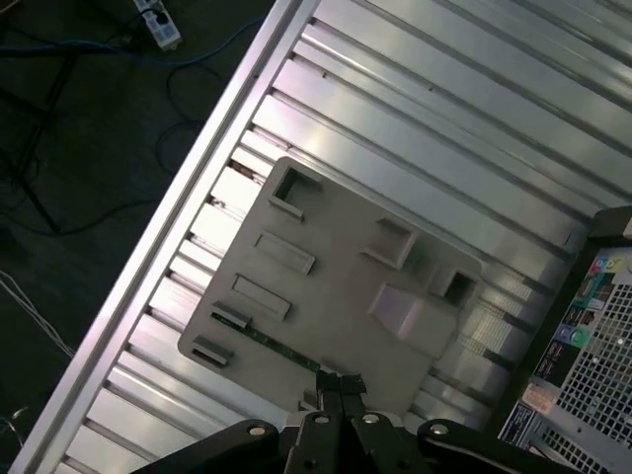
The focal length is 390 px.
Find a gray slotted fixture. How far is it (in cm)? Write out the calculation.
Pixel: (328, 283)
Endpoints: (228, 251), (432, 362)
Span in the image = √((432 - 228)² + (362 - 251)²) = 232 px
True span ≈ 21.6 cm
Distance = focal length · true span / span in the image = 390 · 21.6 / 232 = 36.3 cm
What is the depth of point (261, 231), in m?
0.349
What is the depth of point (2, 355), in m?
1.184
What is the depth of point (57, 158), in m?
1.175
